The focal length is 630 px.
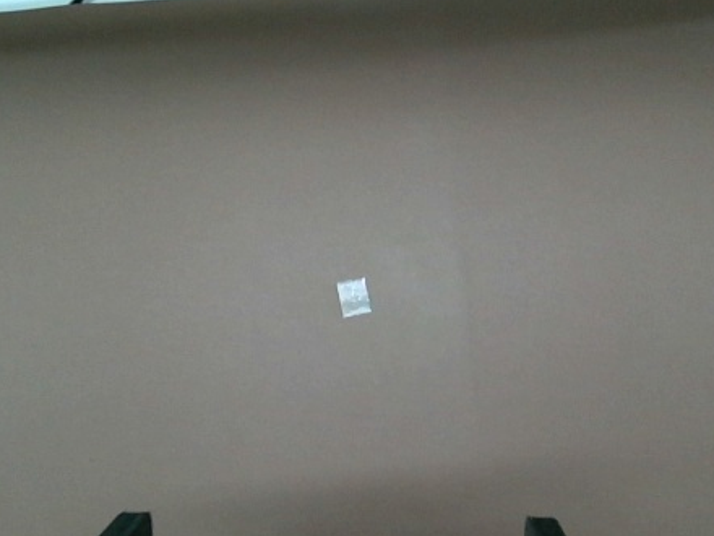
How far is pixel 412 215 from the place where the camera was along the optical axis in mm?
535

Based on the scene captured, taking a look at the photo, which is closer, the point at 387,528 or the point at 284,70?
the point at 387,528

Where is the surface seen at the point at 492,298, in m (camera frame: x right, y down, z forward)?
(0.114, 0.025, 0.523)

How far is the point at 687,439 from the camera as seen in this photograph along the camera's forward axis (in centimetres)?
50.0

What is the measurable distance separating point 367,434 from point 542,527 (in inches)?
14.94

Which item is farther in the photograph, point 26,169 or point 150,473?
point 26,169

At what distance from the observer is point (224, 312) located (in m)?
0.527

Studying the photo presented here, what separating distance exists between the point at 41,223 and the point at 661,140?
1.763 ft

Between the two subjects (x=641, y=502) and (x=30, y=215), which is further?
(x=30, y=215)

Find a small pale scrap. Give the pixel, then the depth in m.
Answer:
(354, 296), 0.526 m

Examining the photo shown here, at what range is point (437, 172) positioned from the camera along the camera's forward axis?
0.540m

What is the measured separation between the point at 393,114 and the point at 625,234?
0.734 ft

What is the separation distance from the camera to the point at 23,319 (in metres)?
0.532

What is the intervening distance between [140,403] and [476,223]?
0.317 meters

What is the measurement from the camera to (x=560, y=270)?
524 mm

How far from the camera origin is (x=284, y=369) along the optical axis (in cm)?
51.9

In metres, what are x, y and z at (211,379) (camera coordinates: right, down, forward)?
(-0.119, 0.092, 0.520)

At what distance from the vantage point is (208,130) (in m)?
0.552
